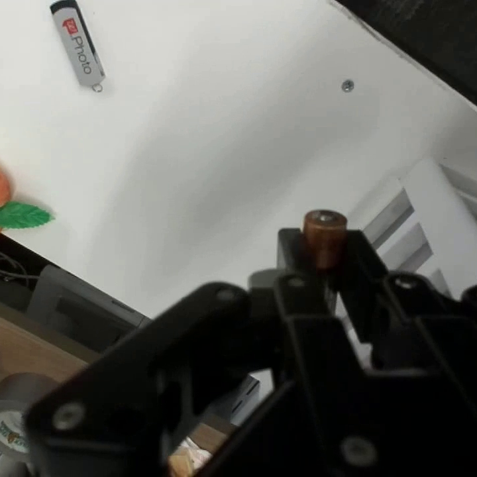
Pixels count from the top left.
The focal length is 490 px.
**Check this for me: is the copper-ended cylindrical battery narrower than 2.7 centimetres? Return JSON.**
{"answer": true}

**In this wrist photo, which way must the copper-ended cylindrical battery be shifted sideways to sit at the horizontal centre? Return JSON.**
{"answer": "left"}

